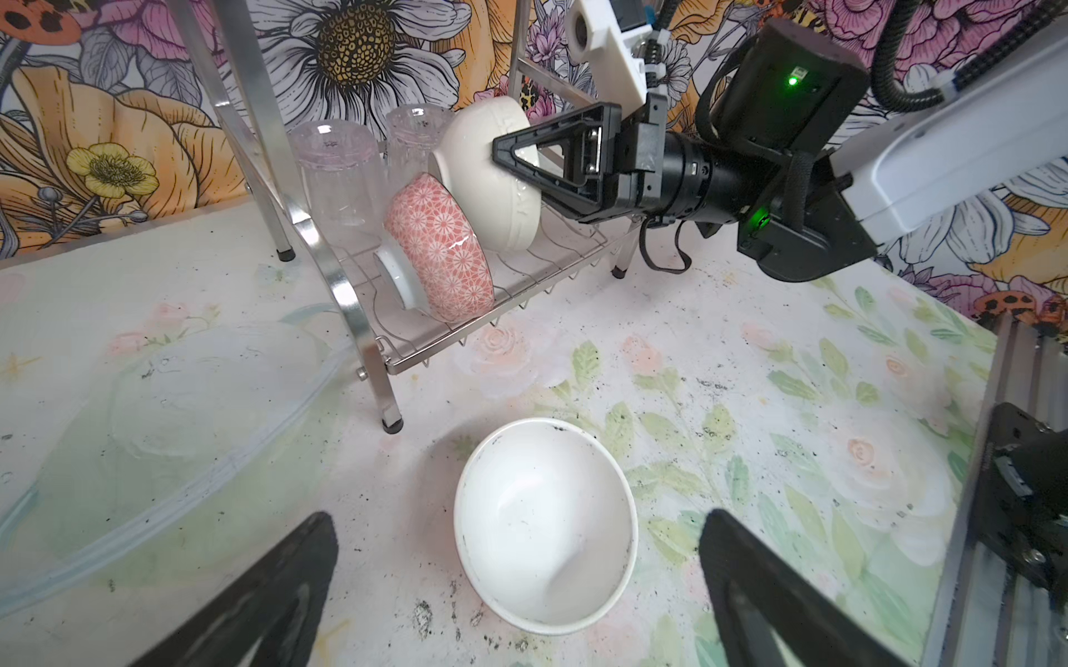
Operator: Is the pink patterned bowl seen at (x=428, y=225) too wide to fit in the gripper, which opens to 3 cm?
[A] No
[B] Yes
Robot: [B]
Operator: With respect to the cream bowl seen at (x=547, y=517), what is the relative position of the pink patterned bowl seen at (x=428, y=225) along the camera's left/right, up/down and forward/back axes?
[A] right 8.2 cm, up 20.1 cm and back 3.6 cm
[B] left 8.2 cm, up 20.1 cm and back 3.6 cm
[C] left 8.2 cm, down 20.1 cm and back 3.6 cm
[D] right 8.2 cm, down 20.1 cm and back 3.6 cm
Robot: [B]
